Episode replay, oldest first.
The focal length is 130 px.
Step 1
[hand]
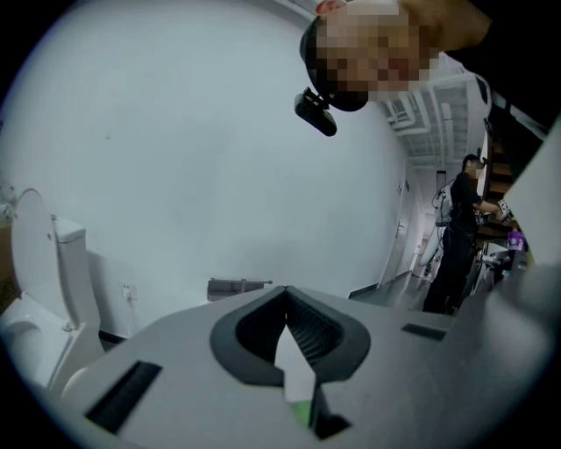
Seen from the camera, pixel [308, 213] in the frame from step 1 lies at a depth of 71.7 cm.
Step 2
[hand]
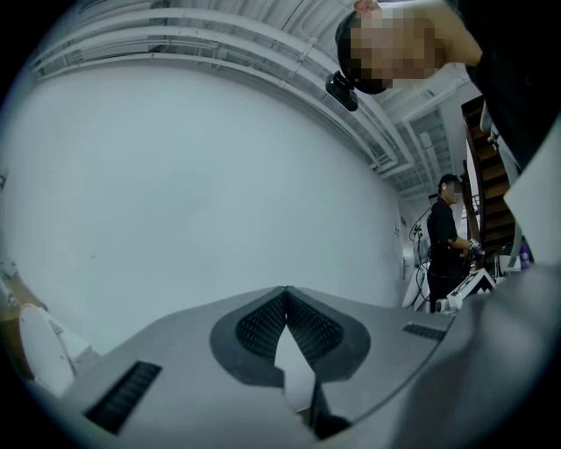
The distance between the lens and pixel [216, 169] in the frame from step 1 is 46.6 cm.
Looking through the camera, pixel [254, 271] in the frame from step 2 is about 56.6 cm away.
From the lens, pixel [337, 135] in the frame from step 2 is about 128.8 cm away.
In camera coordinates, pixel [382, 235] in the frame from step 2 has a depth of 125.0 cm.
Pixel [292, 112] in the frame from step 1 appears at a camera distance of 57.7 cm.
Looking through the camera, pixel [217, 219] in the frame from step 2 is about 54.4 cm away.
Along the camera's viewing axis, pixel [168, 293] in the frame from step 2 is 38.3 cm out.
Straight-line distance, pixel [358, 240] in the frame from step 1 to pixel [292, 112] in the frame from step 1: 106.1 cm.
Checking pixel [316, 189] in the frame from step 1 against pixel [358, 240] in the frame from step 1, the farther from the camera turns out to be pixel [358, 240] in the frame from step 1.
